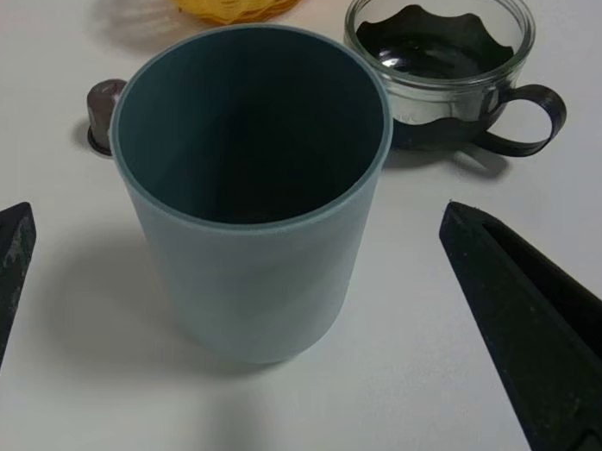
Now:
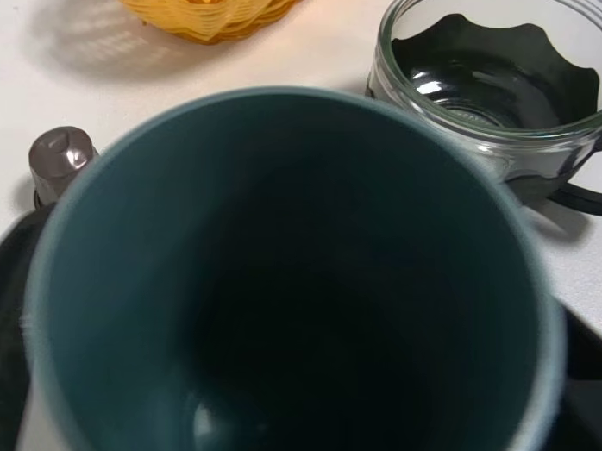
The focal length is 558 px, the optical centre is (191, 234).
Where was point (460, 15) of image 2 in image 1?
[417, 6]
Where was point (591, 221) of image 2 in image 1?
[509, 163]
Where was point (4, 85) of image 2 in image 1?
[69, 54]
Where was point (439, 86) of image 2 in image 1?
[399, 61]
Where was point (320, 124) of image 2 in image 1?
[264, 41]
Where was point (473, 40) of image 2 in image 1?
[426, 25]
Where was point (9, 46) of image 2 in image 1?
[73, 26]
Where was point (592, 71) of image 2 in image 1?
[505, 46]
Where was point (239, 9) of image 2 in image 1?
out of view
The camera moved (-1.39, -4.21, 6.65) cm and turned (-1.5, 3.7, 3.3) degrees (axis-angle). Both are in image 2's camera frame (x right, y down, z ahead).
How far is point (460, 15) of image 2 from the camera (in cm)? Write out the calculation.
In image 1: (417, 6)
Lens distortion: small
With the camera's turn undone = (417, 6) rotated by (1.5, -3.7, -3.3) degrees = (365, -17)
Shift in x = 365 - 460 = -95 px
Pixels from centre = 365 - 191 = 174 px
Depth = (focal length × move right - pixels from centre × move ahead) / shift = (558 × (-1.39) - 174 × 6.65) / (-95) = (-775.62 - 1157.1) / (-95) = -1932.72 / (-95) = 20.3 cm
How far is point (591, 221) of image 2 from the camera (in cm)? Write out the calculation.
In image 1: (509, 163)
Lens distortion: small
With the camera's turn undone = (509, 163) rotated by (1.5, -3.7, -3.3) degrees = (459, 134)
Shift in x = 459 - 591 = -132 px
Pixels from centre = 459 - 191 = 268 px
Depth = (focal length × move right - pixels from centre × move ahead) / shift = (558 × (-1.39) - 268 × 6.65) / (-132) = (-775.62 - 1782.2) / (-132) = -2557.82 / (-132) = 19.4 cm
